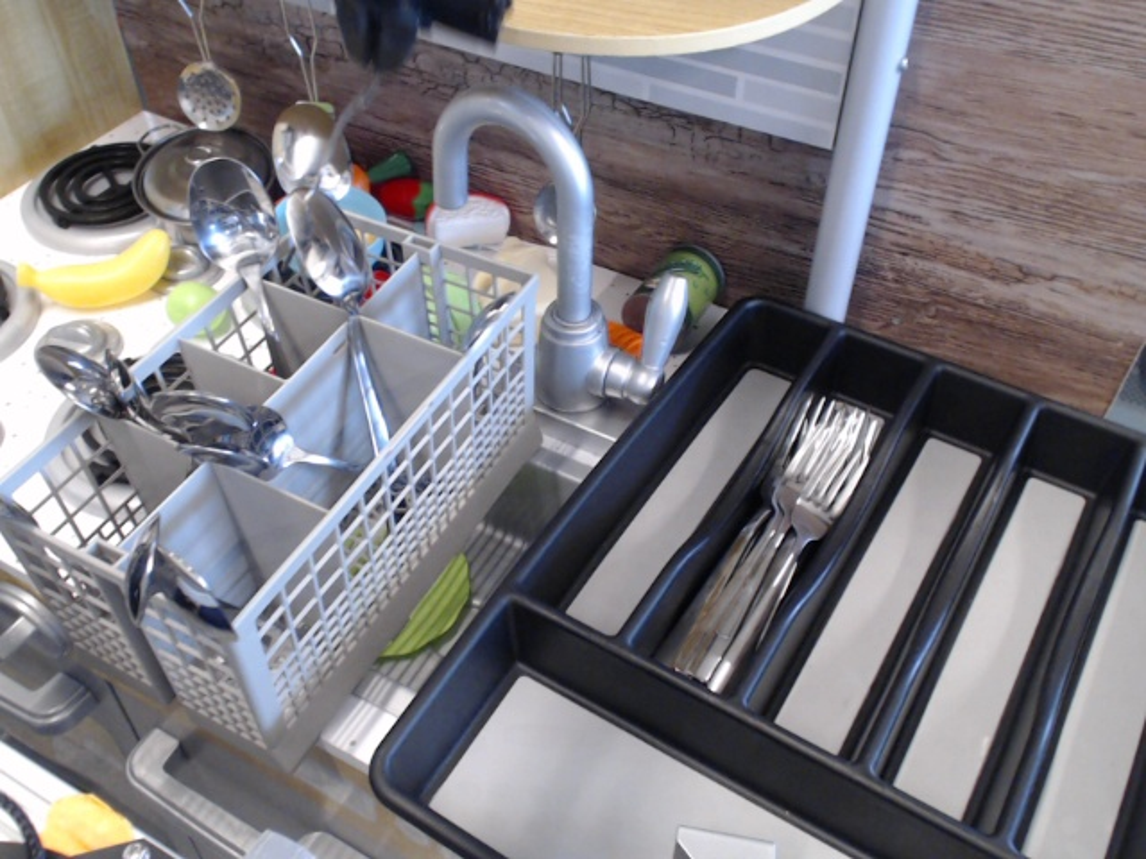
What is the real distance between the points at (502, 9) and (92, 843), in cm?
34.3
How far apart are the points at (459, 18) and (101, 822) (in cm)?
34.4
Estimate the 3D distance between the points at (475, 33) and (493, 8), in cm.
2.4
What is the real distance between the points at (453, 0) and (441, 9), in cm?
0.7
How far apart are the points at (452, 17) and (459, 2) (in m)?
0.007
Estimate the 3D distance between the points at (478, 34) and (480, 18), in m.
0.008
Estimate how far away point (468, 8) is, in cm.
46.5
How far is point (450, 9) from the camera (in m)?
0.463
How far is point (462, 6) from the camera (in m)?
0.465
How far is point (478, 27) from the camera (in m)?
0.466
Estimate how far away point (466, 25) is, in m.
0.468
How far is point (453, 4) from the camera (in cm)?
46.4
